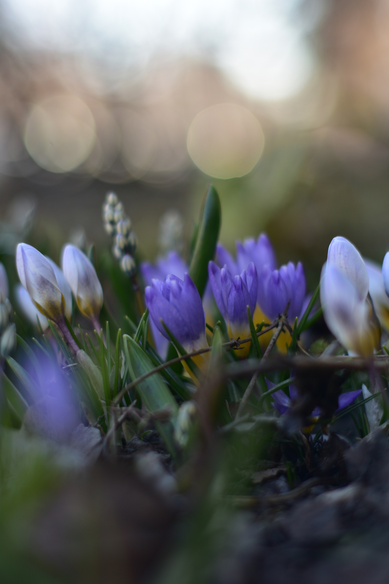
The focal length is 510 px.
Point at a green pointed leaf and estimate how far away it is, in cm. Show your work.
Position in the image: (151, 388)
Opposite edges: (126, 334), (175, 455)
Span in pixels = sqrt((175 - 126)**2 + (455 - 334)**2) = 131 px
Real span ~ 4.7 cm
Distance from the camera = focal length * real span / span in pixels = 510 * 4.7 / 131 = 18.3 cm
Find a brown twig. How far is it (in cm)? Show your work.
Position in the image: (265, 357)
Opposite edges: (236, 419), (288, 302)
Span in pixels = sqrt((288 - 236)**2 + (419 - 302)**2) = 128 px
Real span ~ 4.4 cm
Distance from the camera = focal length * real span / span in pixels = 510 * 4.4 / 128 = 17.5 cm
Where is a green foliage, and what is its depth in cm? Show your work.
Position in the image: (206, 238)
Opposite edges: (200, 295), (213, 187)
Span in pixels = sqrt((213 - 200)**2 + (295 - 187)**2) = 109 px
Real span ~ 5.3 cm
Distance from the camera = focal length * real span / span in pixels = 510 * 5.3 / 109 = 24.8 cm
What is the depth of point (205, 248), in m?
0.250
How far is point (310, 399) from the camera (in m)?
0.159
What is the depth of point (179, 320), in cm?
19.7
